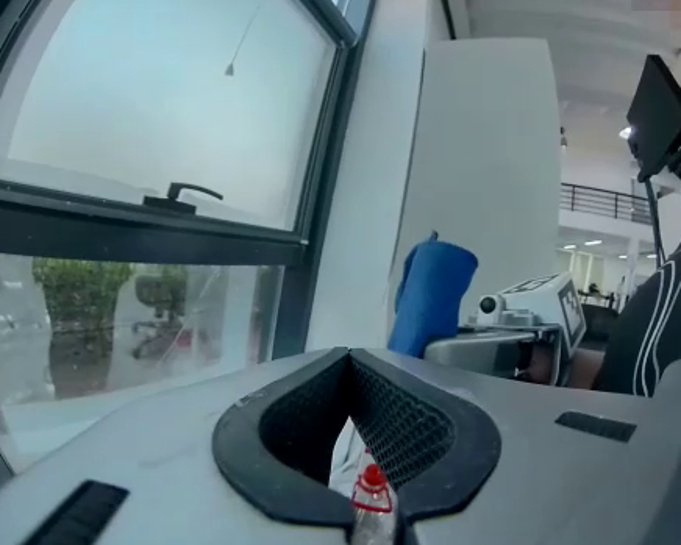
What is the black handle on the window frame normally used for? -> It is used to open, close and latch the window.
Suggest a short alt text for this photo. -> Gripper camera view beside a large window
Distance from pixel (341, 322) to the blue cloth at pixel (433, 295)? -> About 26.0 inches
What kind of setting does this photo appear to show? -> An indoor office or workshop space
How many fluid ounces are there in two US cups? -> There are 16 US fluid ounces in two US cups.
At what distance from the camera does the blue cloth at pixel (433, 295) appear? -> About 6.0 inches
What's the camera depth reading for pixel (458, 300)? -> About 6.3 inches
